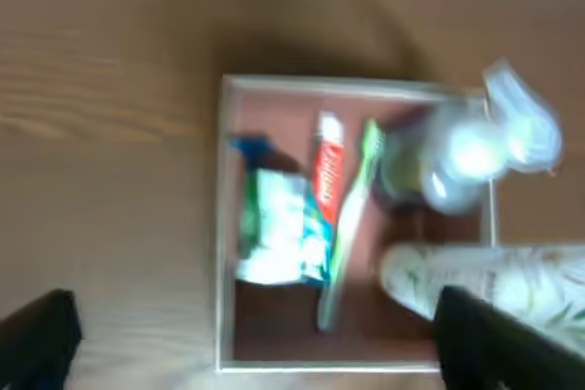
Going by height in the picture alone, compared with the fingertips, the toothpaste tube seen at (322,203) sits higher.
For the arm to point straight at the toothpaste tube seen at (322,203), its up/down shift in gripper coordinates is 11.1cm down.
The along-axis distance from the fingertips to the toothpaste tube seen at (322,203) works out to 22.8cm.
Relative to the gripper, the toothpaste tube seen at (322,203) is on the right.
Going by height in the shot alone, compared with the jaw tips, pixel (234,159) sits higher.
